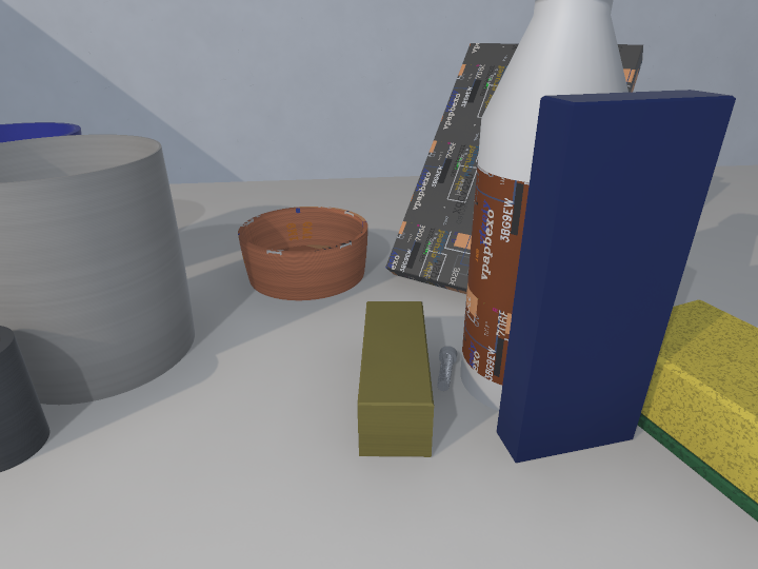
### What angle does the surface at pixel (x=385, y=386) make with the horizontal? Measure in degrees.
about 0 deg

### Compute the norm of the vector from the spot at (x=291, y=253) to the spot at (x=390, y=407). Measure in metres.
about 0.143 m

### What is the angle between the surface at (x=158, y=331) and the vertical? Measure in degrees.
about 3 deg

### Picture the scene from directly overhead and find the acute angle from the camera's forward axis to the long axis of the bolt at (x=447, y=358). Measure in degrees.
about 12 deg

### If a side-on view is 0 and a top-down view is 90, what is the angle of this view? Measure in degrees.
about 27 deg

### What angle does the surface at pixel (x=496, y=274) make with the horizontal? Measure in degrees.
about 90 deg

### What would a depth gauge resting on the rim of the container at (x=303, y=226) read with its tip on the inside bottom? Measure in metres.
about 0.030 m

